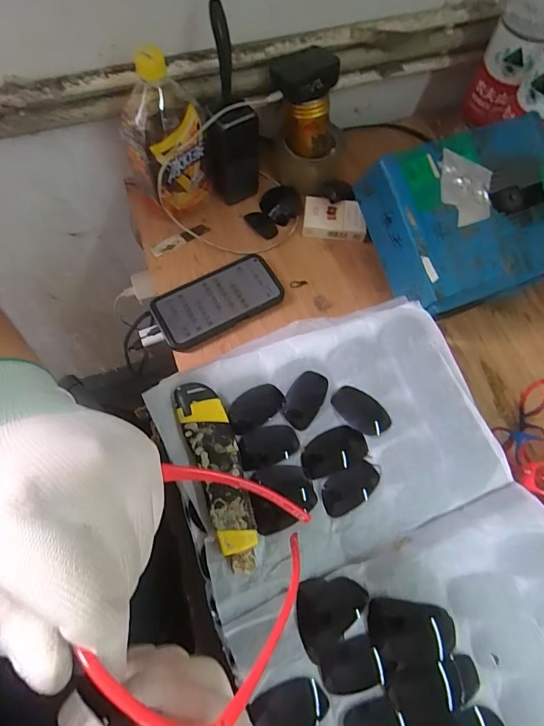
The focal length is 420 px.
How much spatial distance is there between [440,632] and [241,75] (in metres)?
0.661

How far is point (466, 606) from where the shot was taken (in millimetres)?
319

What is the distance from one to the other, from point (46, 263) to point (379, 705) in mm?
799

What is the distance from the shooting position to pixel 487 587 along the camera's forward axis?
1.058 ft

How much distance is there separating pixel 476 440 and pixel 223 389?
23.1 centimetres

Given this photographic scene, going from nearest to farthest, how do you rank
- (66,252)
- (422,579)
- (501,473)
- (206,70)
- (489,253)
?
(422,579) < (501,473) < (489,253) < (206,70) < (66,252)

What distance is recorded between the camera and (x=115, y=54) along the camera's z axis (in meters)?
0.505

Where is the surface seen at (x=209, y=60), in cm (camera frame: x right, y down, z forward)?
(-7.8, -38.0, 52.5)

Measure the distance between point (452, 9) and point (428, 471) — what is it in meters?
0.650

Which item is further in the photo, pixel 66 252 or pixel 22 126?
pixel 66 252

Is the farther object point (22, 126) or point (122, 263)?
point (122, 263)

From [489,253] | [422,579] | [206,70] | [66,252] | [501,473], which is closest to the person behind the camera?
[422,579]

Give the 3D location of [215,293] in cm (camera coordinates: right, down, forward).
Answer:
(-7.4, -9.2, 55.2)

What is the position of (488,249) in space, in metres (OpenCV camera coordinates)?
(0.254, -0.132, 0.482)

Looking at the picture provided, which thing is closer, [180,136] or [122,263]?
[180,136]

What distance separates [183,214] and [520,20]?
0.521 metres

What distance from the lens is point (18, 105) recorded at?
0.493 meters

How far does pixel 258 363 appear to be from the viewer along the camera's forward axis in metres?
0.392

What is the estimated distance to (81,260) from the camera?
0.776 m

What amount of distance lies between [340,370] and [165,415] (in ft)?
0.541

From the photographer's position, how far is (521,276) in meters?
0.480

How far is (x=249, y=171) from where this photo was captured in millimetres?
602

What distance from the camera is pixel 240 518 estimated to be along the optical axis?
12.89 inches
